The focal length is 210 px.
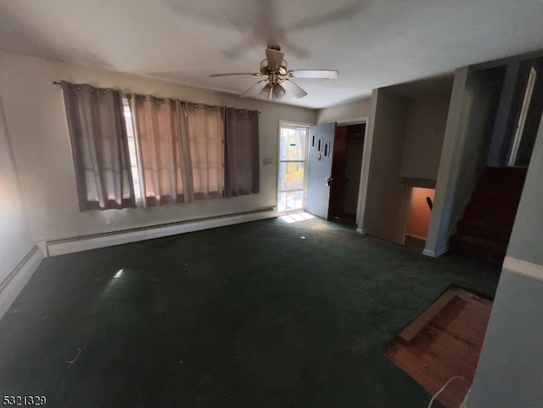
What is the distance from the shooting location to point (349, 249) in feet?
10.5

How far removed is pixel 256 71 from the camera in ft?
9.04

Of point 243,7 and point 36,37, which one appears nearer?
point 243,7

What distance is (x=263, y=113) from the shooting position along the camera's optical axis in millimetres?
4184

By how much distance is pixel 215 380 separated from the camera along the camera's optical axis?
51.6 inches

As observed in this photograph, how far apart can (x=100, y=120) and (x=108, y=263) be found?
1876 millimetres

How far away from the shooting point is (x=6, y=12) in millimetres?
1646

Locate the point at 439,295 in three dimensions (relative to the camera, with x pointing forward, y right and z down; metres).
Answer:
(2.17, 1.74, 0.94)

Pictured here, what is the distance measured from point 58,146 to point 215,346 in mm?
3102

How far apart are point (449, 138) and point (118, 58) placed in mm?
4151

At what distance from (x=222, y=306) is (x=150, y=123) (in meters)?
2.76

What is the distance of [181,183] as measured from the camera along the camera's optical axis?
3.51 meters

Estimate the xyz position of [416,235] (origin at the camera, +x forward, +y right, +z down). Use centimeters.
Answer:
(580, 400, 88)

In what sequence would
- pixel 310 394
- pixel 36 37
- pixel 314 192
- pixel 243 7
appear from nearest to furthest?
pixel 310 394 < pixel 243 7 < pixel 36 37 < pixel 314 192

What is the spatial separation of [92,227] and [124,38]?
245 centimetres

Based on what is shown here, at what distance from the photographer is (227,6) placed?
5.06 feet

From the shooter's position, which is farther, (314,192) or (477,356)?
(314,192)

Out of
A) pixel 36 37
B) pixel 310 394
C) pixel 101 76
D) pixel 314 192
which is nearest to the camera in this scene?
pixel 310 394

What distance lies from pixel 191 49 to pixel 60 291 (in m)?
2.79

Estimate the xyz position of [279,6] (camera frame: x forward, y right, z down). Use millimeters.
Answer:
(1524, 59, -1433)

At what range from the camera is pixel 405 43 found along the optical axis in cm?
199

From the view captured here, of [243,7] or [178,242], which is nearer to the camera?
[243,7]

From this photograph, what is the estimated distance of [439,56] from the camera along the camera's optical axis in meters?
2.24
